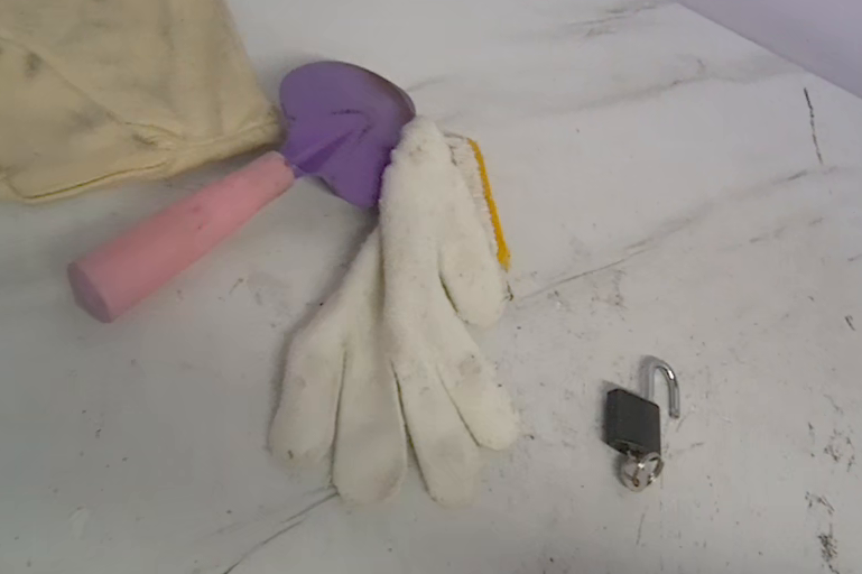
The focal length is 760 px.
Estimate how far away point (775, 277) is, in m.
0.511
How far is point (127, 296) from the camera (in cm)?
29.1
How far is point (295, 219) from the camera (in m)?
0.360
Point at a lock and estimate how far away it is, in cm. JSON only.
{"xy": [629, 413], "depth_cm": 39.7}
